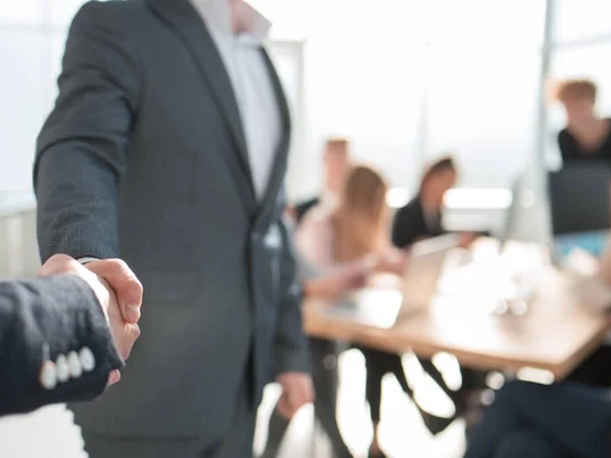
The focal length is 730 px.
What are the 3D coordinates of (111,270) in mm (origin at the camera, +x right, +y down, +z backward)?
(-167, 36, -628)

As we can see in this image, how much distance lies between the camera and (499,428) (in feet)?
6.72

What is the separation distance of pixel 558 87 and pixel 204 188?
9.97 feet

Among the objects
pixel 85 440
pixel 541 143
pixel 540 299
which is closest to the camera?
pixel 85 440

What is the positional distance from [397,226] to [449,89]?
363 cm

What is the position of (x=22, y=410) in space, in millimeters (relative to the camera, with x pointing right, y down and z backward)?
(-197, 127, -508)

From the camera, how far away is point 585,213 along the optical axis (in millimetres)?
3294

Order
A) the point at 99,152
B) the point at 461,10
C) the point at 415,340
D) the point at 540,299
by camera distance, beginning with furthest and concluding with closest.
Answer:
the point at 461,10
the point at 540,299
the point at 415,340
the point at 99,152

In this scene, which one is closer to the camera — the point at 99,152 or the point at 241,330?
the point at 99,152

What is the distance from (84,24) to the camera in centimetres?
95

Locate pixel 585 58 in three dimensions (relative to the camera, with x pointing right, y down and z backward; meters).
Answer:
(2.37, -1.44, -6.16)

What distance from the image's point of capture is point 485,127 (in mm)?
7660

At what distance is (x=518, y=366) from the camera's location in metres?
1.90

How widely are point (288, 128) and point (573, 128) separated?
2.92 meters

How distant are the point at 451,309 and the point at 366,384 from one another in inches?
22.5

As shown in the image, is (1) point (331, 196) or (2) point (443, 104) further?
(2) point (443, 104)

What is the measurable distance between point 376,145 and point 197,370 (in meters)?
6.45

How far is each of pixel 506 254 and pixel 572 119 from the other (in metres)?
0.78

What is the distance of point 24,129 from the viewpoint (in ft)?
3.12

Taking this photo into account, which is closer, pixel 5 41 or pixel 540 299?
pixel 5 41

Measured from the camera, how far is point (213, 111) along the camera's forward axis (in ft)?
3.39

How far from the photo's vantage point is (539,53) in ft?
21.0

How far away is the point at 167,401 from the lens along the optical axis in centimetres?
107
